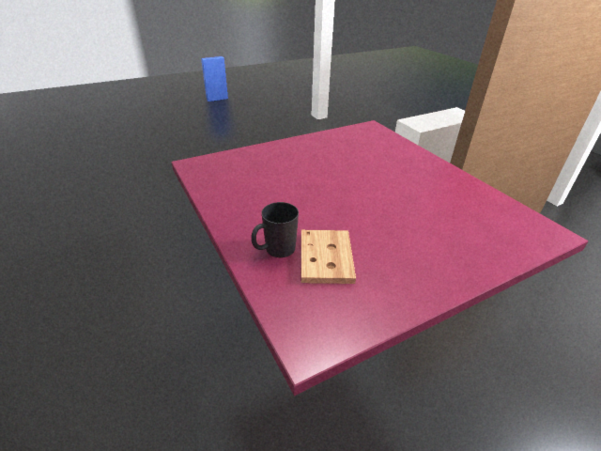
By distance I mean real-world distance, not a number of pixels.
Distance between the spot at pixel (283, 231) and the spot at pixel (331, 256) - 11.4 cm
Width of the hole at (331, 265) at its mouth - 1.9 cm
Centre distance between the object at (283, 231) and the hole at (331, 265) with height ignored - 12.3 cm
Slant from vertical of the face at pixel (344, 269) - 90°
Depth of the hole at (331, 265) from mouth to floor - 0.9 cm
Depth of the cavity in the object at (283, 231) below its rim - 8.7 cm
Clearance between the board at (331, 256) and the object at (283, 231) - 1.2 cm
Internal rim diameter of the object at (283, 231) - 7.1 cm
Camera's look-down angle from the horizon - 37°
